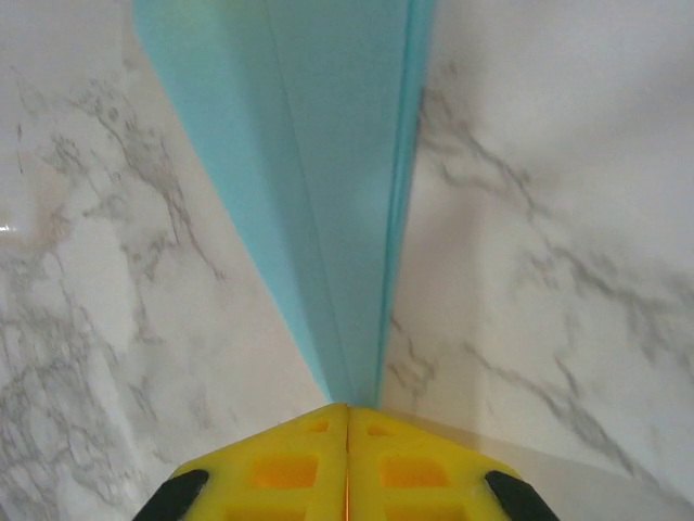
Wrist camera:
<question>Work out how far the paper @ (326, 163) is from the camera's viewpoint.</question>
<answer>9.1 cm</answer>
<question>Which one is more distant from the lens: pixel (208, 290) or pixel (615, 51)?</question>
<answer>Pixel (208, 290)</answer>
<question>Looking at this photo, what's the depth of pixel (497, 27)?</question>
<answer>7.0 cm</answer>
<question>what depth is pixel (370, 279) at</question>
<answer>8.8 cm</answer>
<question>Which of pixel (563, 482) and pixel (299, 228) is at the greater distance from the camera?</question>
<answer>Pixel (299, 228)</answer>
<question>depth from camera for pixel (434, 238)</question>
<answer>8.0 cm</answer>
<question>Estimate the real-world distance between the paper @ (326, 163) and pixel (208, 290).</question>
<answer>5.3 cm</answer>
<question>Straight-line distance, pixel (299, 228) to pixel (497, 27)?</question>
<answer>5.4 cm</answer>
